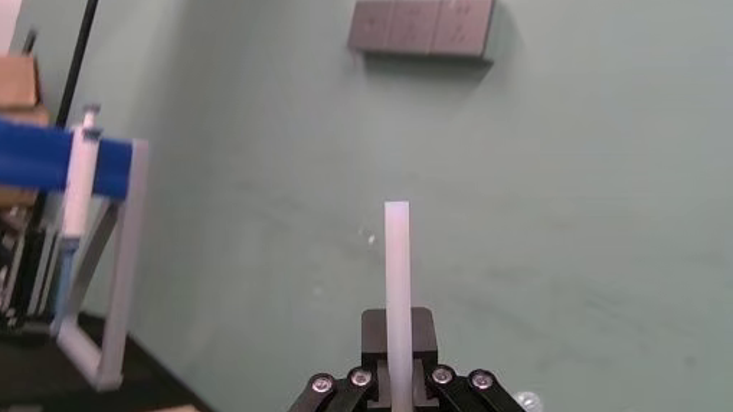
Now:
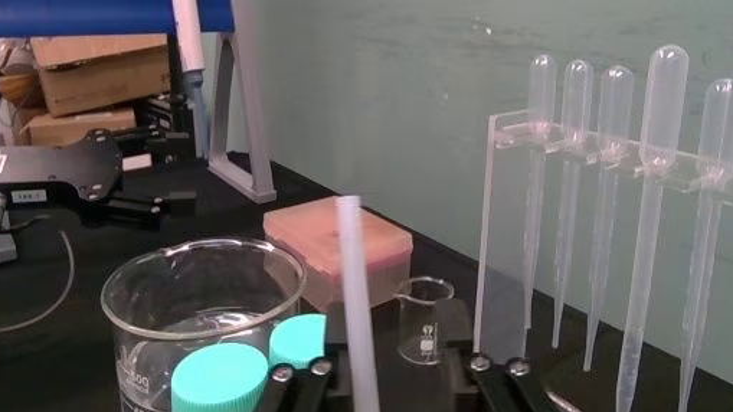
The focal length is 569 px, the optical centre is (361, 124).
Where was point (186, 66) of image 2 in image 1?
[64, 229]
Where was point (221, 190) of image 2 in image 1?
[61, 371]
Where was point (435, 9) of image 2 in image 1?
[326, 205]
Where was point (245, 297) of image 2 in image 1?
out of view
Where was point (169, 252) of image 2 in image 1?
out of view
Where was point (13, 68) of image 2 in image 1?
out of view
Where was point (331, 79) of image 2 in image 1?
[208, 243]
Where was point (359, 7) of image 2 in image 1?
[253, 181]
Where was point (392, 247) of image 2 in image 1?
out of view
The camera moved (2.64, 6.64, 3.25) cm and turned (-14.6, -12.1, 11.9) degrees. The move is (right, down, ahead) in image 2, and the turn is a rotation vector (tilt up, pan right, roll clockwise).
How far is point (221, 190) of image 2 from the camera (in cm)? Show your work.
Same point in image 1: (61, 371)
Lens distortion: small
Corrected for the turn = (61, 371) rotated by (14.6, 12.1, -11.9) degrees = (251, 238)
Parallax in y = 238 - 190 = 48 px
Pixels from centre = 238 - 124 = 114 px
Depth = (focal length × move down - pixels from centre × move ahead) / parallax = (569 × 6.64 - 114 × 3.25) / 48 = (3778.16 - 370.5) / 48 = 3407.66 / 48 = 71.0 cm
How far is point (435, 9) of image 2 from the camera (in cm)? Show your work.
Same point in image 1: (326, 205)
Lens distortion: small
Corrected for the turn = (326, 205) rotated by (14.6, 12.1, -11.9) degrees = (449, 53)
Parallax in y = 53 - 9 = 44 px
Pixels from centre = 53 - 124 = -71 px
Depth = (focal length × move down - pixels from centre × move ahead) / parallax = (569 × 6.64 - (-71) × 3.25) / 44 = (3778.16 - (-230.75)) / 44 = 4008.91 / 44 = 91.1 cm
